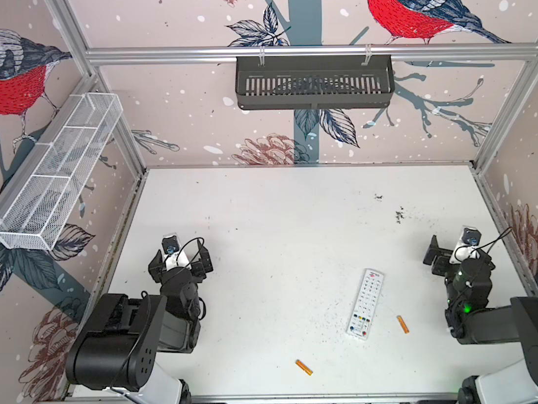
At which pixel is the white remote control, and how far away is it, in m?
(361, 322), 0.870 m
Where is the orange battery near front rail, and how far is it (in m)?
(298, 362), 0.828 m
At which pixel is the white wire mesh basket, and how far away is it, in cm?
(39, 214), 72.8 cm
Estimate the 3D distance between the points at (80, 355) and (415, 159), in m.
1.145
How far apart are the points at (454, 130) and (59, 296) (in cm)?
124.5
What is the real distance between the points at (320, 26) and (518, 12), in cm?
49.9
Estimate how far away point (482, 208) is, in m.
1.127
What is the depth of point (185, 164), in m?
1.283
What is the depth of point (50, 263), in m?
0.852
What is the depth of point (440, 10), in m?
0.908
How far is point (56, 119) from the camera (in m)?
0.860
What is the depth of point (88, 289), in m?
0.996
